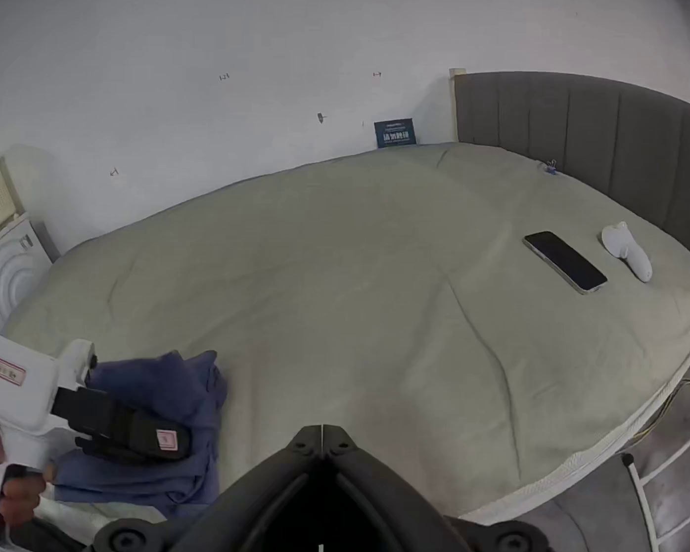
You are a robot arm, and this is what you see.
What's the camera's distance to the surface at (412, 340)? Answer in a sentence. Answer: The surface at (412, 340) sits about 0.279 m away.
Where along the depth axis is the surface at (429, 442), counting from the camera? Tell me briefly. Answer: Roughly 0.192 m from the viewpoint.
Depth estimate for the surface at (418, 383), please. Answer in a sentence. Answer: The camera is 0.238 m from the surface at (418, 383).
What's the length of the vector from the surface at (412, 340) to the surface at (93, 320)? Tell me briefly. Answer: Around 0.578 m, point to point.
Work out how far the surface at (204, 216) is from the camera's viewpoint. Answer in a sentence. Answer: The surface at (204, 216) sits about 0.756 m away.
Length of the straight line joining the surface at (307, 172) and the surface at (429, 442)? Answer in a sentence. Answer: I'd say 0.943 m.
